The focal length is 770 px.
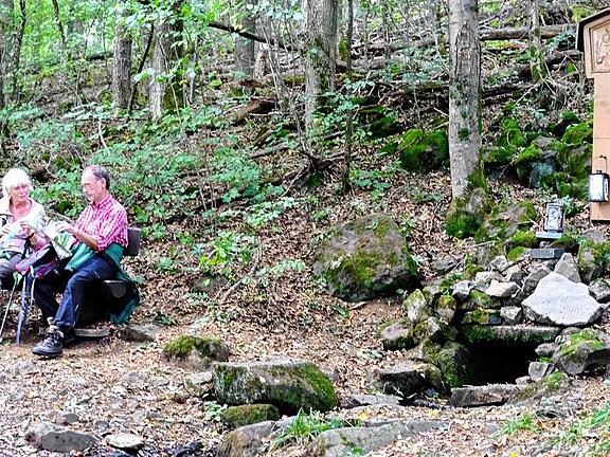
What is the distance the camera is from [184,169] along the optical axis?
9.83 meters

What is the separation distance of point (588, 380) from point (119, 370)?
3.41 metres

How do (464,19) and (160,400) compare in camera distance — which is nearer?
(160,400)

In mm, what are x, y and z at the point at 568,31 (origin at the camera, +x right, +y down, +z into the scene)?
(4088, -3072, 12215)

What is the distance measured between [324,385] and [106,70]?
1248cm

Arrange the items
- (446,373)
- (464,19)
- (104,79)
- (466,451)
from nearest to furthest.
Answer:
(466,451) → (446,373) → (464,19) → (104,79)

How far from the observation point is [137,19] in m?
7.78

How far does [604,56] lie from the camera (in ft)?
26.3

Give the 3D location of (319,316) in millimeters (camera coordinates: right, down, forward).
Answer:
(139, 867, 7595)

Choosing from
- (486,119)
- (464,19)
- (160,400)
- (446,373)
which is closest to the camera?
(160,400)

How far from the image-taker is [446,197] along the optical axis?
377 inches

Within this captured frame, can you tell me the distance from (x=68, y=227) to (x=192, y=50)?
16.2 ft

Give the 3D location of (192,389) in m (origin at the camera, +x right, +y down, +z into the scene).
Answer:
(-0.80, 1.14, 5.44)

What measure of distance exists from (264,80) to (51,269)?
7030mm

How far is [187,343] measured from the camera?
6.09 meters

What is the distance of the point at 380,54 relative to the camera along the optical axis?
46.4 feet

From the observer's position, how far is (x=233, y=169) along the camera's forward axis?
9603mm

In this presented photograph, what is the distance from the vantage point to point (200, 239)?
355 inches

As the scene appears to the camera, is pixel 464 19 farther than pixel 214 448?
Yes

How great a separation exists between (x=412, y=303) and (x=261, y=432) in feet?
10.1

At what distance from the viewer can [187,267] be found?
822 centimetres

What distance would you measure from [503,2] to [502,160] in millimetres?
6046

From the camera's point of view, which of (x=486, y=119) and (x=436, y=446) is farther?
(x=486, y=119)
